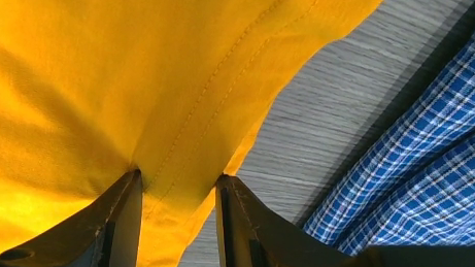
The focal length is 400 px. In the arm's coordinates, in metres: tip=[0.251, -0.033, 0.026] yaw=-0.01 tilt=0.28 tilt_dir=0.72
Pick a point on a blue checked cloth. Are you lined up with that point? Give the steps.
Blue checked cloth: pixel (435, 182)
Spot straight below the gripper: (178, 176)
Error right in the image ≈ 0.099 m
Error up in the image ≈ -0.005 m
Image right, in the arm's axes = (cos(yaw), sin(yaw)) = (cos(-0.01), sin(-0.01)) = (1.000, -0.010)
Image up, in the arm's axes = (-sin(yaw), cos(yaw)) = (0.010, 1.000)
Move = error right × image right + error up × image up = 0.099 × (1.000, -0.010) + (-0.005) × (0.010, 1.000) = (0.099, -0.006) m
Goal = tip + move = (0.251, -0.033) + (0.099, -0.006) = (0.350, -0.039) m
Distance to move = √(0.099² + (-0.006)²) = 0.099 m
Lined up (within 0.02 m)? 0.099 ≥ 0.02, so no
